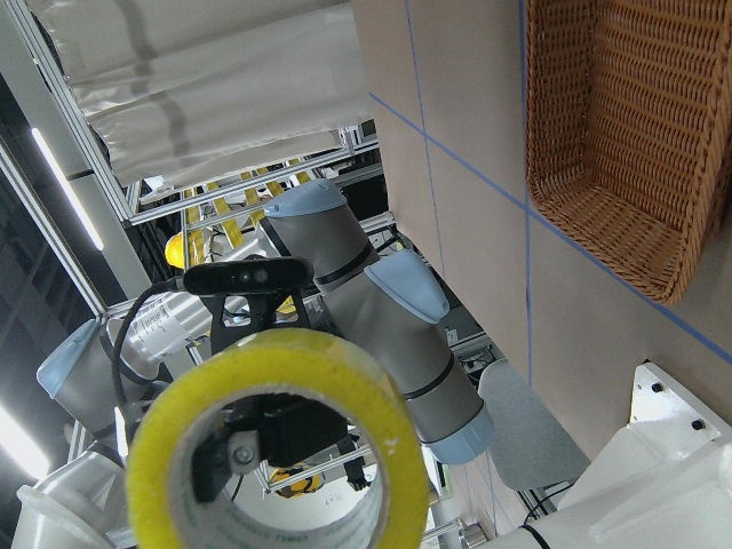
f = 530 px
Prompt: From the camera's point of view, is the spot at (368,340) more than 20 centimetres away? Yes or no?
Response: Yes.

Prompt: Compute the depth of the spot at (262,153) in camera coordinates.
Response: The camera is separated from the spot at (262,153) by 216.2 centimetres.

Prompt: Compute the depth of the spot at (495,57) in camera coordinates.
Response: The spot at (495,57) has a depth from the camera of 75.0 centimetres.

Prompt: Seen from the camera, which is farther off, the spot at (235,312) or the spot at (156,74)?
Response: Comparing how far the spot at (235,312) and the spot at (156,74) are from the camera, the farther is the spot at (156,74).

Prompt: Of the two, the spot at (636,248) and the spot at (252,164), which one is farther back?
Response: Of the spot at (636,248) and the spot at (252,164), the one sitting further away is the spot at (252,164).

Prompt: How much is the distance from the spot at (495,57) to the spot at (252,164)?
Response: The distance from the spot at (495,57) to the spot at (252,164) is 157.7 centimetres.

